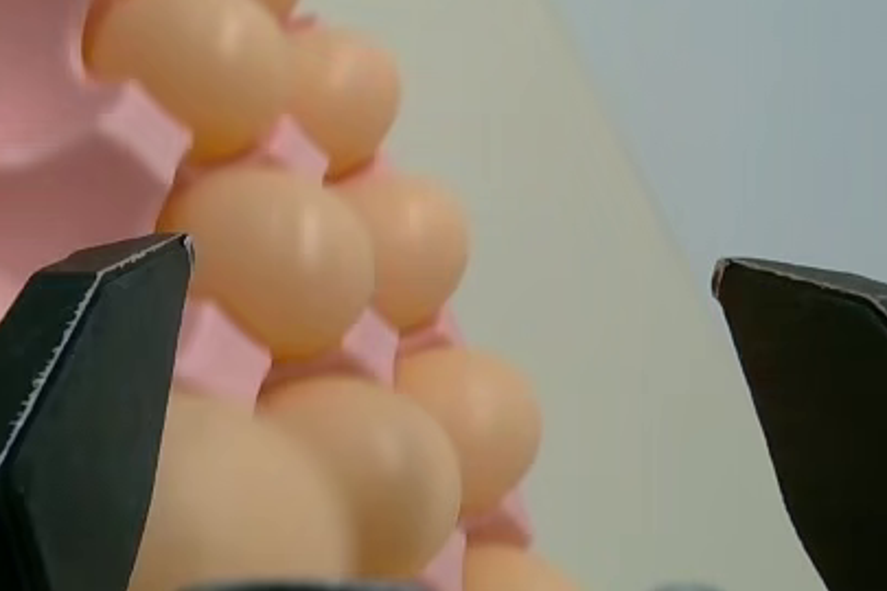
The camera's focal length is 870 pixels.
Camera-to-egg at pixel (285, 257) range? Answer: 15.7 cm.
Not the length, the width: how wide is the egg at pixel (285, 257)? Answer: 4.0 cm.
